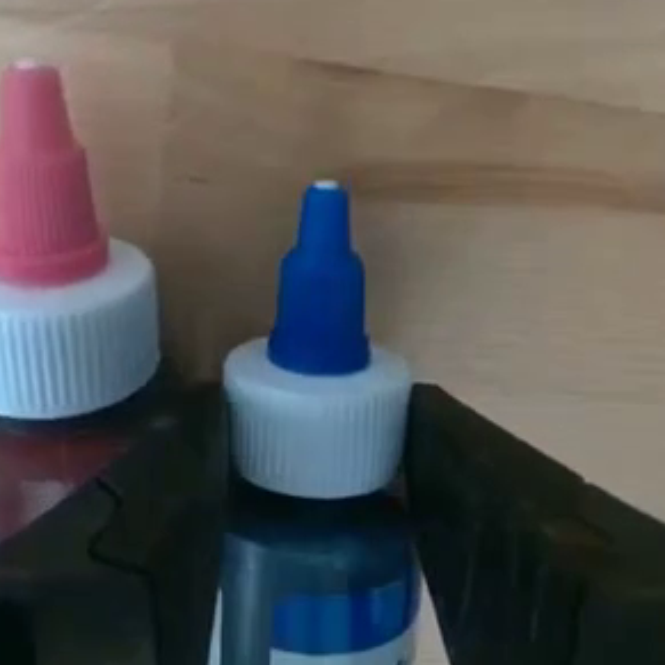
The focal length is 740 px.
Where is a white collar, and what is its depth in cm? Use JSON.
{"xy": [316, 430], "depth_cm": 8.8}
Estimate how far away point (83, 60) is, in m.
0.10
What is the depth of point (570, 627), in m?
0.06
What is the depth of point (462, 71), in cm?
9.9
